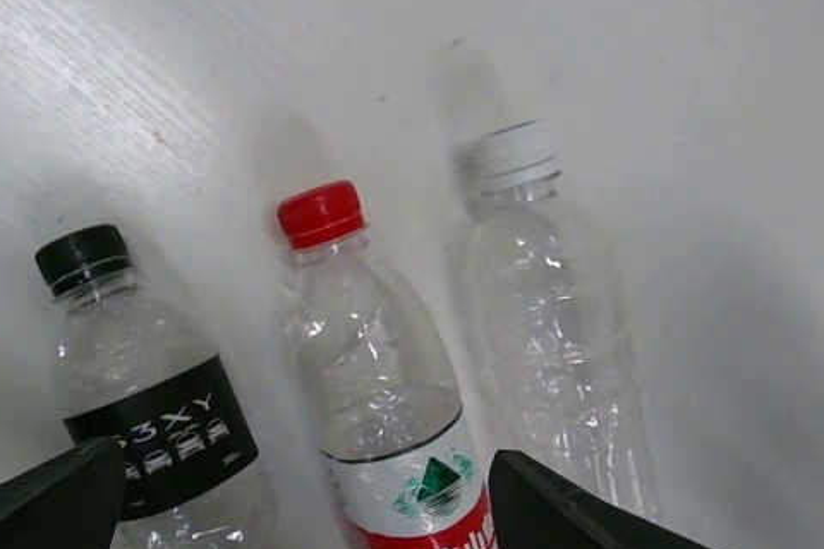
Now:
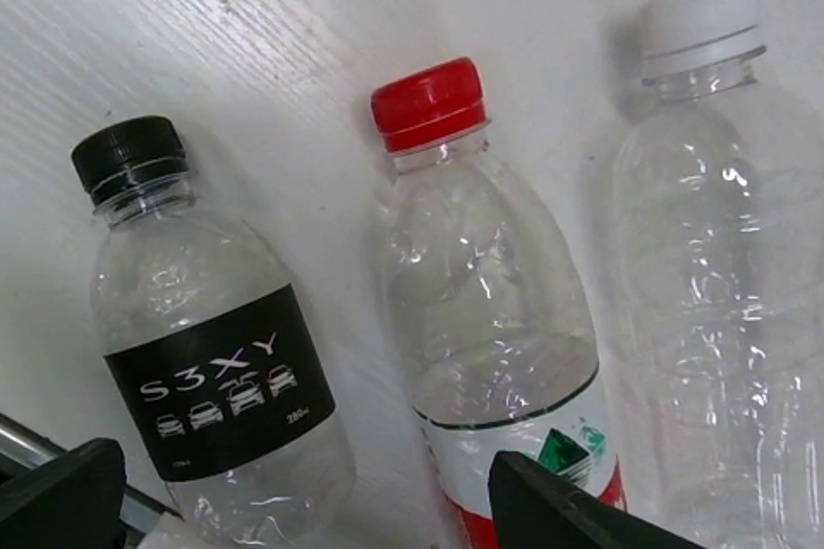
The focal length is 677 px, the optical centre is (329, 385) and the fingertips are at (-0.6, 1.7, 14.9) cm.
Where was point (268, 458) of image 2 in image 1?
[208, 495]
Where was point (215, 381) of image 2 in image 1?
[165, 433]
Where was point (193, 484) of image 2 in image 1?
[145, 521]
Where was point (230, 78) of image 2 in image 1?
[162, 192]
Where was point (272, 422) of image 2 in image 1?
[211, 464]
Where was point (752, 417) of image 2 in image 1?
[587, 436]
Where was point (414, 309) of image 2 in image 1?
[317, 370]
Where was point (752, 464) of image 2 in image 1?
[592, 472]
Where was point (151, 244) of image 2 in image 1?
[107, 325]
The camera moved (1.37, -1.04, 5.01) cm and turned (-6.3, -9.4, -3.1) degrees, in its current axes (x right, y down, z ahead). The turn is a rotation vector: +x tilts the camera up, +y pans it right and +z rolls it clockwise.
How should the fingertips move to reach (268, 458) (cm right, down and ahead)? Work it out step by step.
In image 1: (208, 495)
Lens distortion: small
Without the rotation = (208, 495) rotated by (6.3, 9.4, 3.1) degrees = (317, 415)
Parallax in x = 317 - 268 = 49 px
Pixels from centre = 317 - 329 = -12 px
Depth = (focal length * move right - pixels from centre * move ahead) / parallax = (677 * 1.37 - (-12) * 5.01) / 49 = (927.49 - (-60.12)) / 49 = 987.61 / 49 = 20.2 cm
Right of the camera = (x - centre x) * depth / focal length = (268 - 329) * 20.2 / 677 = -1.8 cm
Down from the camera = (y - centre y) * depth / focal length = (458 - 385) * 20.2 / 677 = 2.2 cm
From the fingertips = (right, down, depth) - fingertips = (-1.8, 2.2, 20.2) - (-0.6, 1.7, 14.9) = (-1.2, 0.5, 5.3) cm
Between the fingers? no
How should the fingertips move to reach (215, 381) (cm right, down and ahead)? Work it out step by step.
In image 1: (165, 433)
Lens distortion: small
Without the rotation = (165, 433) rotated by (6.3, 9.4, 3.1) degrees = (279, 352)
Parallax in x = 279 - 215 = 64 px
Pixels from centre = 279 - 329 = -50 px
Depth = (focal length * move right - pixels from centre * move ahead) / parallax = (677 * 1.37 - (-50) * 5.01) / 64 = (927.49 - (-250.5)) / 64 = 1177.99 / 64 = 18.4 cm
Right of the camera = (x - centre x) * depth / focal length = (215 - 329) * 18.4 / 677 = -3.1 cm
Down from the camera = (y - centre y) * depth / focal length = (381 - 385) * 18.4 / 677 = -0.1 cm
From the fingertips = (right, down, depth) - fingertips = (-3.1, -0.1, 18.4) - (-0.6, 1.7, 14.9) = (-2.5, -1.8, 3.5) cm
Between the fingers? no
